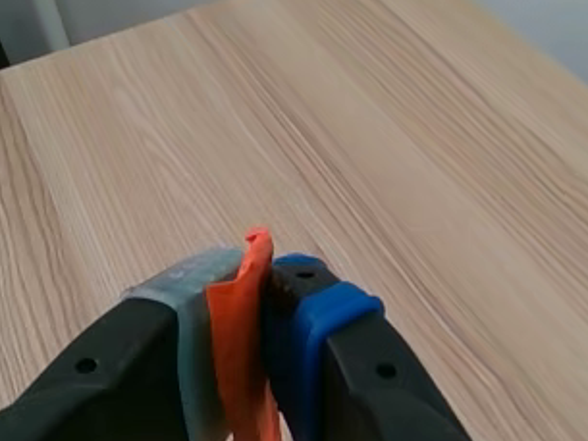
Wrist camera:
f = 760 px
How much farther away does the point at (x=232, y=153) sit than the point at (x=305, y=409)? Answer in centimeters. Roughly is fine.
Answer:
Approximately 46 centimetres
How much farther away does the point at (x=122, y=60) sit than the point at (x=39, y=274)? Answer in centimeters. Roughly is fine.
Answer:
Approximately 16 centimetres
How much farther away does the point at (x=382, y=172) sit than the point at (x=126, y=413)? Answer in centimeters. Roughly is fine.
Answer:
Approximately 44 centimetres
